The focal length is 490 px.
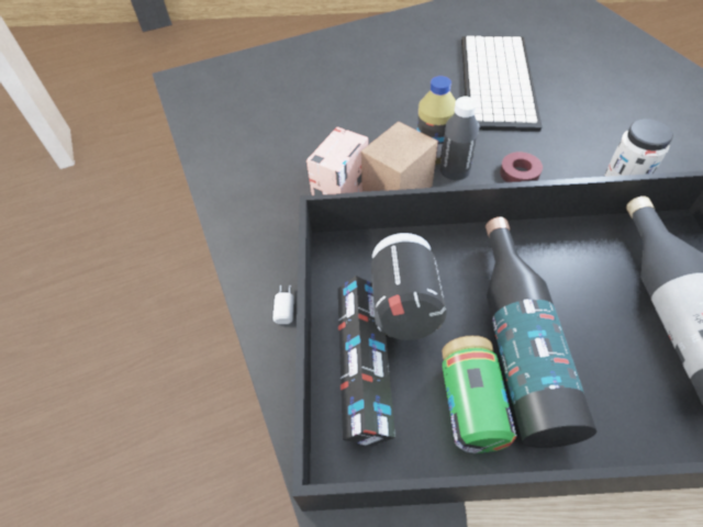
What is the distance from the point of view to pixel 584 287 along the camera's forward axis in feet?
2.240

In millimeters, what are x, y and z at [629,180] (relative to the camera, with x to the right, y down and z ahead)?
(397, -118, 703)

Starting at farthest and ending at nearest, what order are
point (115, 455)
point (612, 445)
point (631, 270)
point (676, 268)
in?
point (115, 455) > point (631, 270) > point (676, 268) > point (612, 445)

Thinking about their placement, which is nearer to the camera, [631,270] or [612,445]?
[612,445]

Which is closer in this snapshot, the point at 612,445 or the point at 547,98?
the point at 612,445

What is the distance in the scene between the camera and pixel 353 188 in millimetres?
771

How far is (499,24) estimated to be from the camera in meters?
1.112

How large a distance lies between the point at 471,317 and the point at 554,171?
330 millimetres

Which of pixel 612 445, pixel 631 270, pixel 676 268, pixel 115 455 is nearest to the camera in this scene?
pixel 612 445

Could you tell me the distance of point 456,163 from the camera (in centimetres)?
79.2

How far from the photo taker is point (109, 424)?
145.0cm

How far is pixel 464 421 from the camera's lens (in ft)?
1.725

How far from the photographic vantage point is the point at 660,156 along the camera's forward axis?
2.379 ft

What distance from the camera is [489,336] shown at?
2.112ft

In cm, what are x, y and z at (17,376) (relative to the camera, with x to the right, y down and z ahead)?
(-105.4, 35.5, 155.6)

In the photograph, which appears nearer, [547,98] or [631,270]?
[631,270]

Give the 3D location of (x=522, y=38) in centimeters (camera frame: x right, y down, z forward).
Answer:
(36.2, -47.6, 104.6)

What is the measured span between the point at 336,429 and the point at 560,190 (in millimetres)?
459

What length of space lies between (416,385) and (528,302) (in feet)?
0.551

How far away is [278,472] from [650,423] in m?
1.028

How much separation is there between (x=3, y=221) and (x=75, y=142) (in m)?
0.491

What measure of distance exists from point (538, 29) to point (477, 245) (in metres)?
0.650

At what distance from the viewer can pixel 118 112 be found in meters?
2.364
